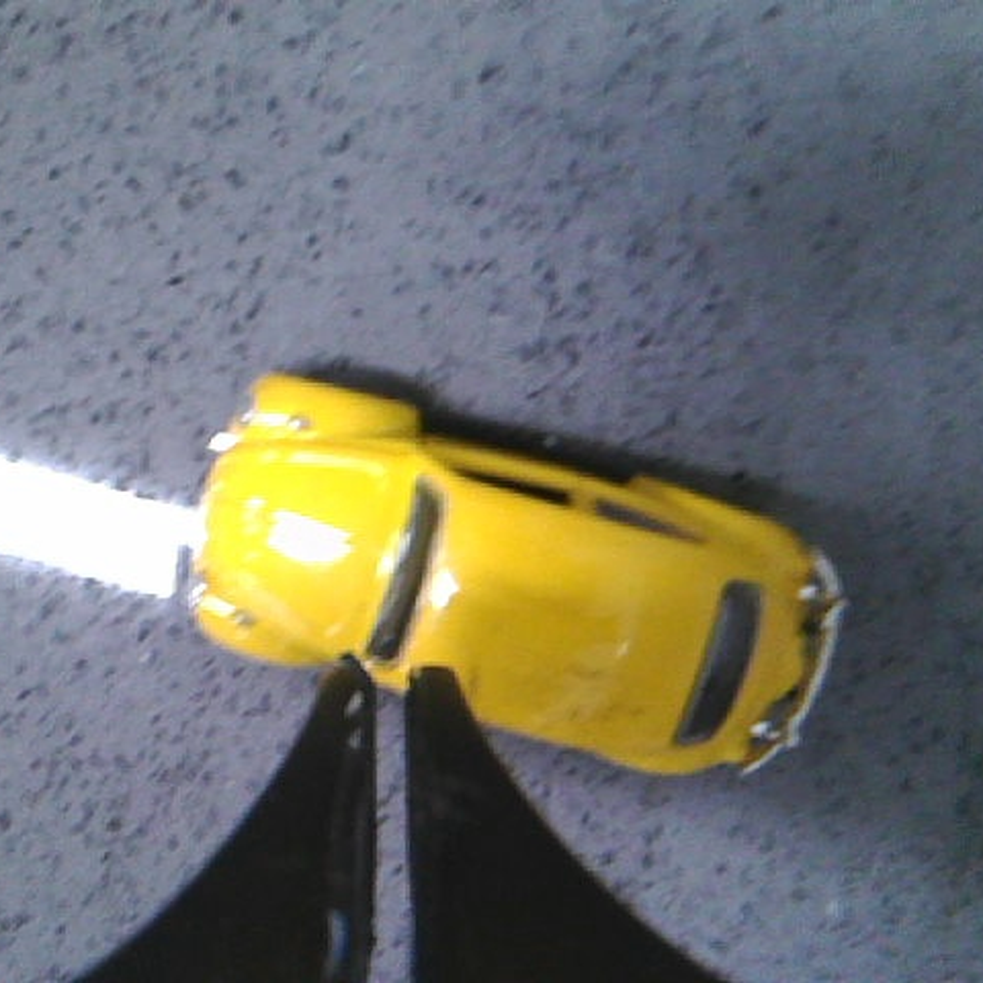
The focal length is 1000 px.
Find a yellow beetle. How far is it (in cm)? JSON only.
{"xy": [642, 623], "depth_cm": 14.9}
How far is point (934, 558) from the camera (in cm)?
18.4
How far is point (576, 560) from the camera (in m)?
0.15
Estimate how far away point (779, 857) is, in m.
0.19
